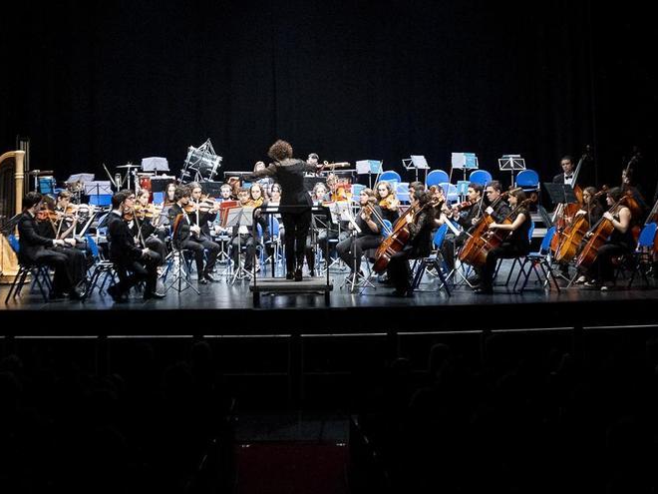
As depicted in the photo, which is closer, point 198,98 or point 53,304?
point 53,304

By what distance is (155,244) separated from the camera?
878cm

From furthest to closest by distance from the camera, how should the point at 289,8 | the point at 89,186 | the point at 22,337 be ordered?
the point at 289,8, the point at 89,186, the point at 22,337

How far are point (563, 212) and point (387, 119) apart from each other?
5.74m

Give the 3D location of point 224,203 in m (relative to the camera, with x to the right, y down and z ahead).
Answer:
(-1.31, -0.55, 9.70)

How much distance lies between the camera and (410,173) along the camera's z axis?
15.2 m

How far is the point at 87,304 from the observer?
7.85 meters

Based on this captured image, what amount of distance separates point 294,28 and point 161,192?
216 inches

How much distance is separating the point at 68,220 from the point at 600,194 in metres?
6.65

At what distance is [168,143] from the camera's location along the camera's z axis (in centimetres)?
1487

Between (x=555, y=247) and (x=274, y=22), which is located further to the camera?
(x=274, y=22)

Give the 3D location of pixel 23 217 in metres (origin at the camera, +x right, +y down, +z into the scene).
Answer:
(-3.40, -0.33, 8.55)

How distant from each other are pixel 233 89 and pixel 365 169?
3.83 m

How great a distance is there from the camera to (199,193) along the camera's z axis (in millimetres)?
9995

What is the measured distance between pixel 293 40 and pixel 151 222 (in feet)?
21.6

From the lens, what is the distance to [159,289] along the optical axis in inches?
359

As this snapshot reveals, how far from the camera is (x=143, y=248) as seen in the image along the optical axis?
8.61 metres

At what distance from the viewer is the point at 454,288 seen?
900 cm

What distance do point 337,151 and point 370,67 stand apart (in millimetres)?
1717

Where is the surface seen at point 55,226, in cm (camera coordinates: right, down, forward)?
(-327, -25, 920)

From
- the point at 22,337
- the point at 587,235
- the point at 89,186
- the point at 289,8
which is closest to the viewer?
the point at 22,337

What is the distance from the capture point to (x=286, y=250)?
27.4 feet

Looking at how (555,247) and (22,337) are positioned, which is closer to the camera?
(22,337)
